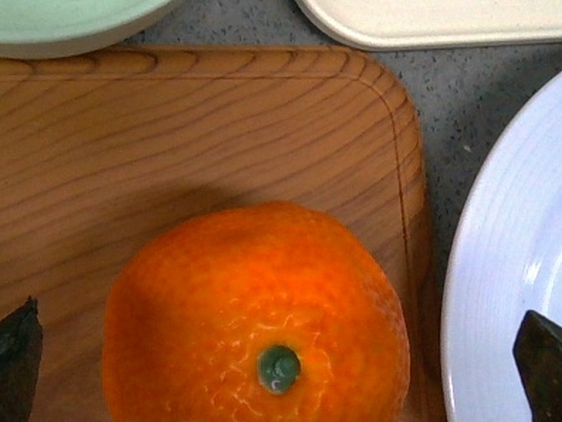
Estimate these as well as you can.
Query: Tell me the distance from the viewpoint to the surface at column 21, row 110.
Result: Maybe 168 millimeters.
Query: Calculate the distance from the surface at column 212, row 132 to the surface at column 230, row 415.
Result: Around 103 millimeters, point to point.
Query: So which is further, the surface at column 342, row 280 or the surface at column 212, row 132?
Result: The surface at column 212, row 132, it's more distant.
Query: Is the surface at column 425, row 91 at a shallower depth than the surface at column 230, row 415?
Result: No
